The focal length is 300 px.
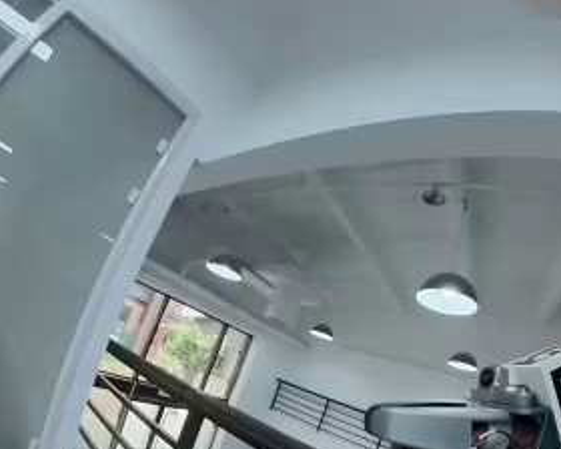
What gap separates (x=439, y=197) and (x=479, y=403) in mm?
2488

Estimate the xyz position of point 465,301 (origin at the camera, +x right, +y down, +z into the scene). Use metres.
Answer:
(1.479, 0.533, 2.130)

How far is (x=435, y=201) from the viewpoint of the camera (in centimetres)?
241.3

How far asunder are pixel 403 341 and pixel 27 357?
641.6cm

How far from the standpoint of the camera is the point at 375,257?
464.0cm

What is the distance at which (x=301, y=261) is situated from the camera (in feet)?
18.666

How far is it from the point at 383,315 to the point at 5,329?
258.12 inches

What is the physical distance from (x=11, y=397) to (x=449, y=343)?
21.982 feet

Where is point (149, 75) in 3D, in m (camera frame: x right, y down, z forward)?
(-0.693, -0.843, 1.620)

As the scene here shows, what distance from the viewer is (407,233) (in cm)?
411.1

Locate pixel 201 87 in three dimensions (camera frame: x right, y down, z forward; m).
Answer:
(-0.470, -0.852, 1.874)

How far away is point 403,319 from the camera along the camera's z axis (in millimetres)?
6084

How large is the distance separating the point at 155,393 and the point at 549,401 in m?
6.071

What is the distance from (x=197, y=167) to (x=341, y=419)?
6.136 metres

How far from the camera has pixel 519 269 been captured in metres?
3.724

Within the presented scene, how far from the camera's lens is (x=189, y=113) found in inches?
71.10

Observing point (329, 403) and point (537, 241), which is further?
point (329, 403)

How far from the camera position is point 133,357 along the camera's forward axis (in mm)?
1313

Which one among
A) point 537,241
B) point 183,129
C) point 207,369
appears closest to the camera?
point 183,129

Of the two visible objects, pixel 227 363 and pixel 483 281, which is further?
pixel 227 363

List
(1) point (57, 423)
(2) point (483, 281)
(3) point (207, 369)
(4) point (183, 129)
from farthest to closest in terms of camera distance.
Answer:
1. (3) point (207, 369)
2. (2) point (483, 281)
3. (4) point (183, 129)
4. (1) point (57, 423)

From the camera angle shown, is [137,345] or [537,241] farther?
[137,345]

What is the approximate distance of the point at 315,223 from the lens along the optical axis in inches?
179.86
